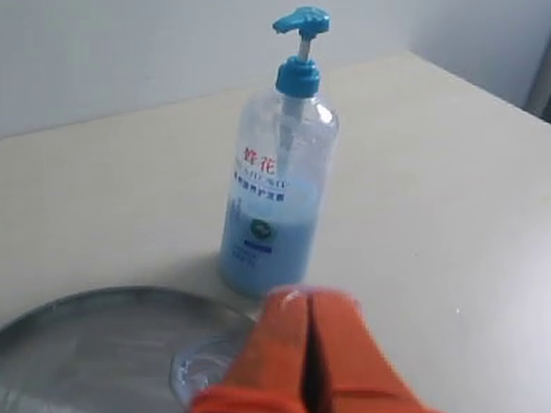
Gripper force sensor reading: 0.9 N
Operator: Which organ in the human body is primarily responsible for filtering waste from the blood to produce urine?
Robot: The kidney is primarily responsible for filtering waste from the blood to produce urine.
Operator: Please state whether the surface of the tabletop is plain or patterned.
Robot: The surface of the tabletop appears plain, without any evident pattern.
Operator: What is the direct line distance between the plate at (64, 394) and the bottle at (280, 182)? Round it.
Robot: 0.22 m
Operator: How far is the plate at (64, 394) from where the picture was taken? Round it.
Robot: 0.51 m
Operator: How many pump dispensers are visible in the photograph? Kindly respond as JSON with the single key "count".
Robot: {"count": 1}
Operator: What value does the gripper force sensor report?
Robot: The gripper force sensor reports 0.9 N.
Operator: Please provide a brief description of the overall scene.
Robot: A transparent bottle with a blue pump top, partly filled with light blue liquid, stands on a pale tabletop. A round, grey metallic dish lies at the lower left with a transparent item in it. The orange gripper is visible in the foreground.
